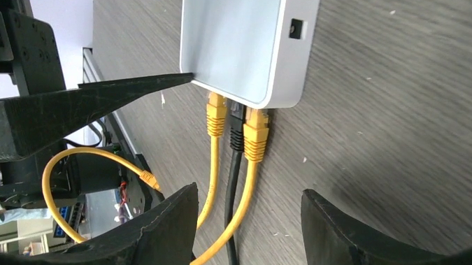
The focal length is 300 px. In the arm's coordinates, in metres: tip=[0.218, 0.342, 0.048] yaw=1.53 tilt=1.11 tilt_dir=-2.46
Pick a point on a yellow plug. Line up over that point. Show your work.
Yellow plug: pixel (257, 118)
Where the gripper would land: (296, 183)
Error right in the picture ≈ -0.017 m
Error up in the picture ≈ 0.036 m
Picture right, in the arm's axes = (cos(yaw), sin(yaw)) = (cos(1.53), sin(1.53)) = (0.041, 0.999)
Picture up, in the arm's axes = (-sin(yaw), cos(yaw)) = (-0.999, 0.041)
Move = error right * picture right + error up * picture up = -0.017 * (0.041, 0.999) + 0.036 * (-0.999, 0.041) = (-0.037, -0.016) m
New position = tip + move = (0.218, 0.342) + (-0.037, -0.016) = (0.181, 0.326) m
Length of the move = sqrt((-0.037)^2 + (-0.016)^2) = 0.040 m
Lined up before the move (within 0.02 m)? 0.040 >= 0.02, so no
